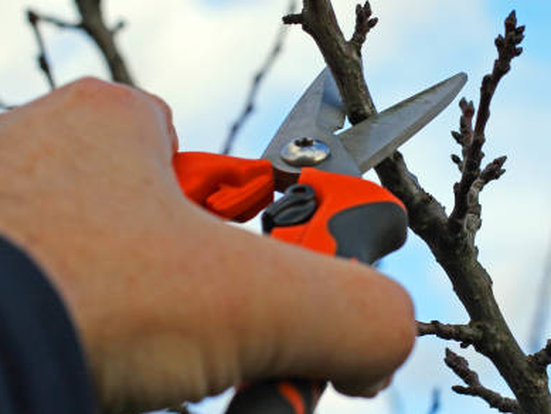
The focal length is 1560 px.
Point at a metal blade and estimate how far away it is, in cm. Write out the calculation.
Pixel: (398, 122)
Endpoints: (350, 153), (466, 77)
Apparent size = √((466 - 350)² + (153 - 77)²) = 139 px
Actual size ≈ 4.5 cm
Depth = focal length · actual size / apparent size = 1560 · 4.5 / 139 = 50.5 cm
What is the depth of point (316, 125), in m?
0.51
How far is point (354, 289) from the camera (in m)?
0.38
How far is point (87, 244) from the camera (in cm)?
35.9
